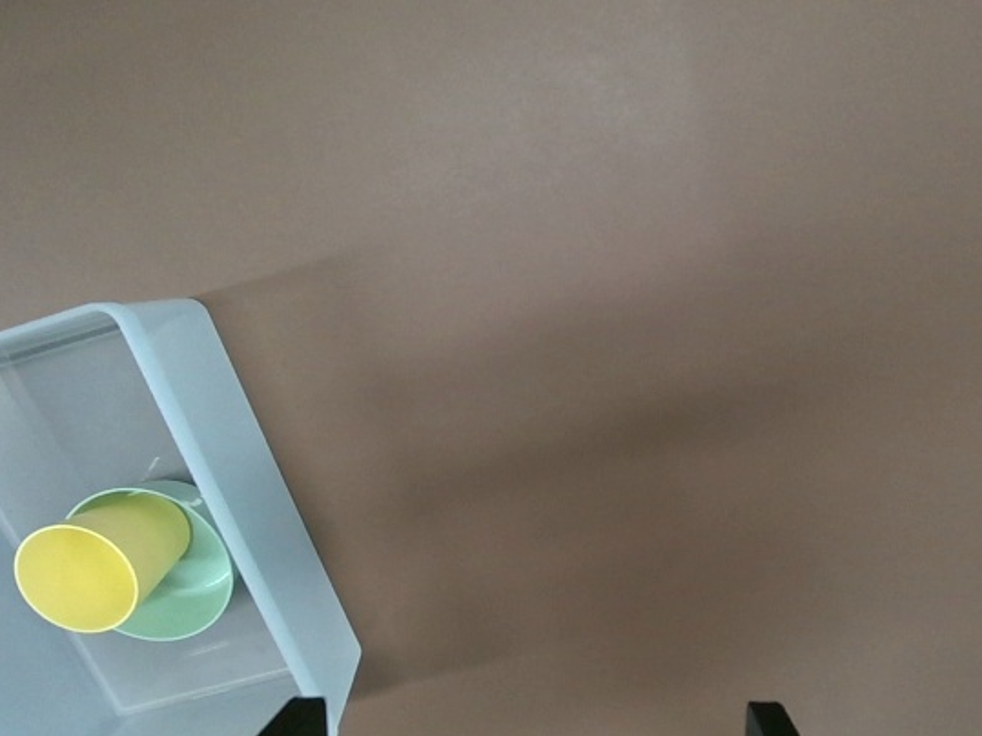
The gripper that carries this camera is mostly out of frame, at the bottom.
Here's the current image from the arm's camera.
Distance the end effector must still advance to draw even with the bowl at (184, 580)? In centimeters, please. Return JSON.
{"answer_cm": 31.7}

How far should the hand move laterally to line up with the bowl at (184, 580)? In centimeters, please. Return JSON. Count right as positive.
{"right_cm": -26.8}

